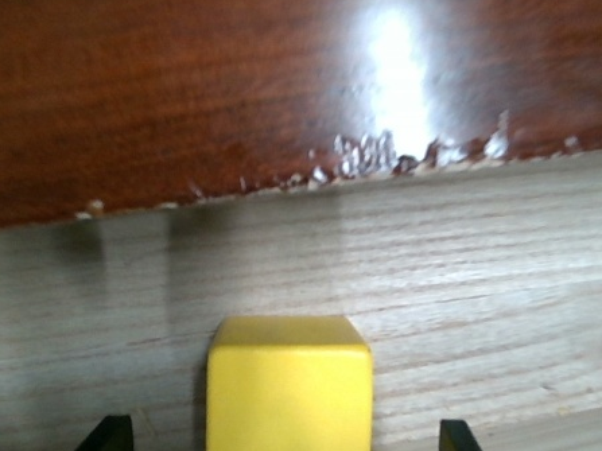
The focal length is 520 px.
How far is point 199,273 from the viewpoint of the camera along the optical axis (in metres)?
0.201

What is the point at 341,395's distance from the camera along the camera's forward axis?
0.156 meters

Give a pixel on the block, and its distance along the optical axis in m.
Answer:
(290, 409), 0.155 m

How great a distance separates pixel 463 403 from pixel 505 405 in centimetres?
1.8

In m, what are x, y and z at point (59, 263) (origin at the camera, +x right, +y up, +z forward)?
(-0.090, -0.014, 0.197)

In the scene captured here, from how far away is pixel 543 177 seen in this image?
0.208m

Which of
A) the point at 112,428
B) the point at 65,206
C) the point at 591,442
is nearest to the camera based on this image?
the point at 65,206

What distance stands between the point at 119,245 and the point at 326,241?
3.09 inches

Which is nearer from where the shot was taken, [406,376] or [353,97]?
[353,97]

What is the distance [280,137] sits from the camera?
0.115m

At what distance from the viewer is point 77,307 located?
0.651 ft

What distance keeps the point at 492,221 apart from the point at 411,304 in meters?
0.047

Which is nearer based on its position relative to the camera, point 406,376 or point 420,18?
point 420,18

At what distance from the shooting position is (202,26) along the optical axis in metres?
0.114

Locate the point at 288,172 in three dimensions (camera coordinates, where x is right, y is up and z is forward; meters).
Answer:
(-0.003, 0.011, 0.115)

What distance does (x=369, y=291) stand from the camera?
20.5 centimetres

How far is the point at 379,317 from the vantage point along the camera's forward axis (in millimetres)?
206
